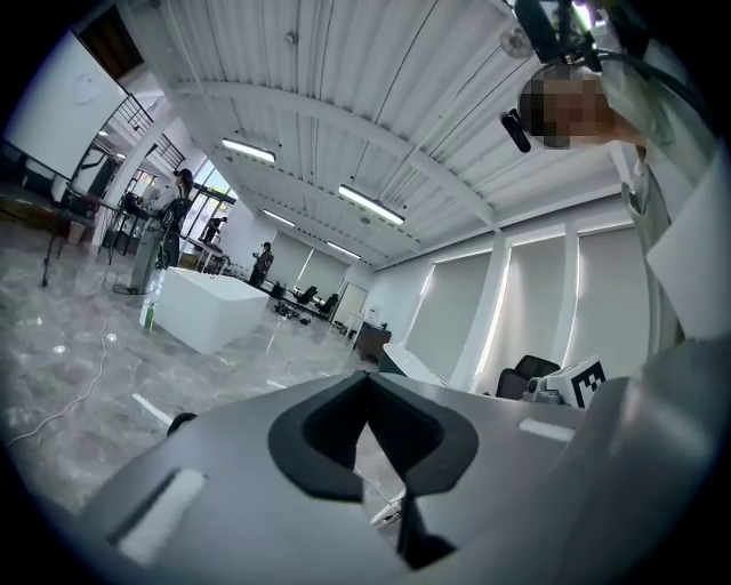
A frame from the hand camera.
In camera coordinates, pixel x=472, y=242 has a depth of 2.651m.
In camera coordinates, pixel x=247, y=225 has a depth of 4.539m.
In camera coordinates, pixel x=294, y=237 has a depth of 4.925m.
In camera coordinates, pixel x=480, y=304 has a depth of 2.002m.
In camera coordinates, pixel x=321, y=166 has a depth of 2.601m.
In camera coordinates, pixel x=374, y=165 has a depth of 2.206m.
